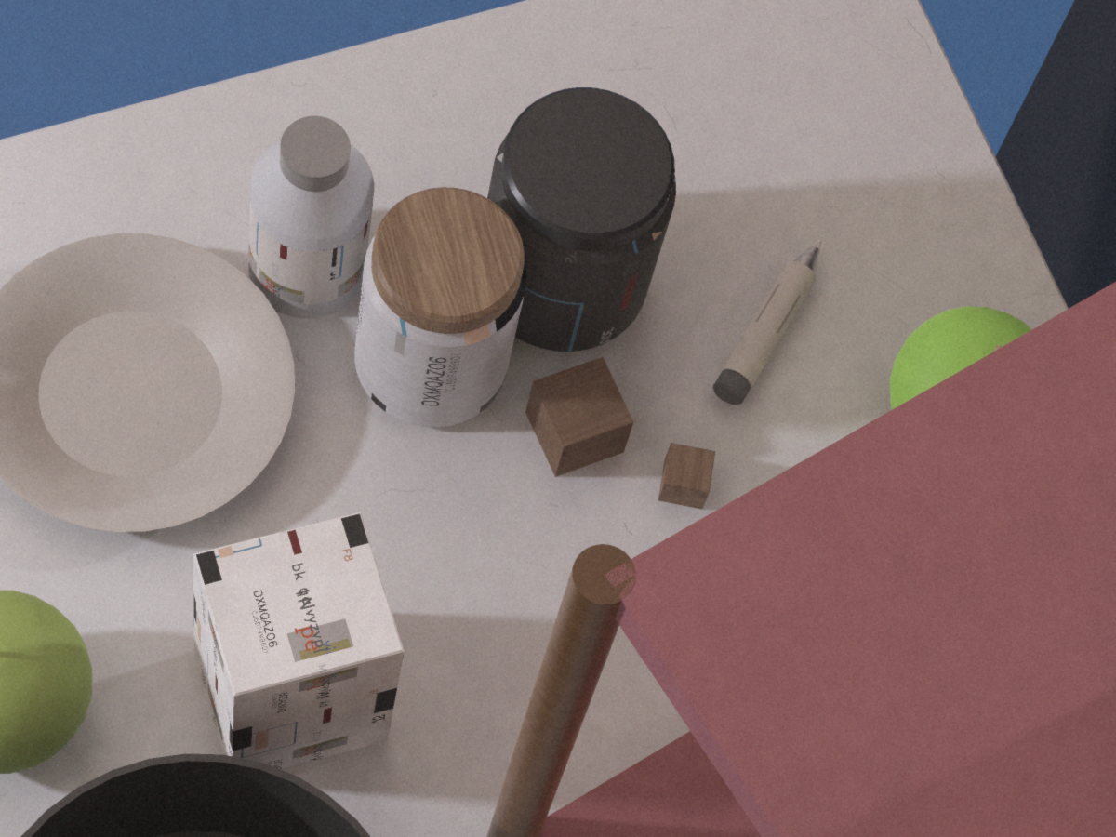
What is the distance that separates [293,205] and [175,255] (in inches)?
3.59

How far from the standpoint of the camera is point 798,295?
1.35 meters

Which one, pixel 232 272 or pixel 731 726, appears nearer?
pixel 731 726

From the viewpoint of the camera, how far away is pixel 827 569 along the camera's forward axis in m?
0.96

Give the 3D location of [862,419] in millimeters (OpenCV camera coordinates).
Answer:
(141, 1, 1345)

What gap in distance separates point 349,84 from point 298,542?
306 mm

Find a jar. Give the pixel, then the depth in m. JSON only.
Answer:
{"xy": [585, 212], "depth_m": 1.244}

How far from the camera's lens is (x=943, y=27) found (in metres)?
2.20

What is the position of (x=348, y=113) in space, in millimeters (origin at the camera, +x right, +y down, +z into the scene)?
(-99, -144, 1381)

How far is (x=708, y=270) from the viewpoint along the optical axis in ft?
4.49

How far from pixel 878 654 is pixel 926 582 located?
3.1 cm

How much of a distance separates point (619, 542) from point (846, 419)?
12.5 centimetres

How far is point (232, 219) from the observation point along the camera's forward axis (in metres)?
1.35

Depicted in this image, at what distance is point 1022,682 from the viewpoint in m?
0.95

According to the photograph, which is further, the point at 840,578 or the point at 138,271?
the point at 138,271

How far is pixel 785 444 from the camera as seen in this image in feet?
4.38

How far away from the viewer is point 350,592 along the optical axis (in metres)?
1.16

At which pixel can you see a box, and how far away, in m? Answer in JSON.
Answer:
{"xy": [297, 644], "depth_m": 1.148}
